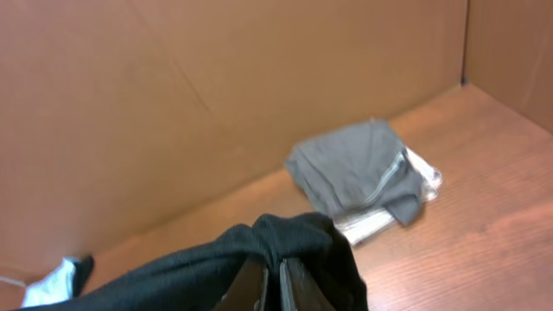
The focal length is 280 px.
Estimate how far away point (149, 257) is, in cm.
82.8
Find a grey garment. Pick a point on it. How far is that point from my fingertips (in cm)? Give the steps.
Where the fingertips would meet: pixel (273, 257), depth: about 9.5 cm
Grey garment: pixel (354, 173), depth: about 65.0 cm
Forward = object depth - fingertip depth = 65.0 - 9.5 = 55.5 cm
Right of the fingertips: about 18.7 cm
Down from the fingertips: about 0.9 cm
Total distance = sqrt(forward^2 + right^2 + down^2) = sqrt(55.5^2 + 18.7^2 + 0.9^2) = 58.6 cm
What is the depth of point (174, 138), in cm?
69.5
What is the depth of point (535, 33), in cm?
54.5
